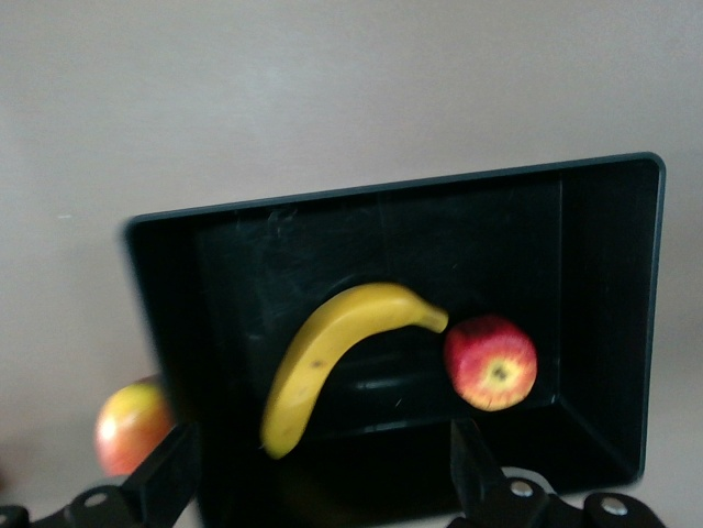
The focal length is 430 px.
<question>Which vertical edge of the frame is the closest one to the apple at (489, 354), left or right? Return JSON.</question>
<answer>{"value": "right"}</answer>
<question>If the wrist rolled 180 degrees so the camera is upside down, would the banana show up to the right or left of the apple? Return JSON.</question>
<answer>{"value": "right"}</answer>
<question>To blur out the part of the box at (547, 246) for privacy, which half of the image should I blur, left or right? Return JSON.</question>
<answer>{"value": "right"}</answer>
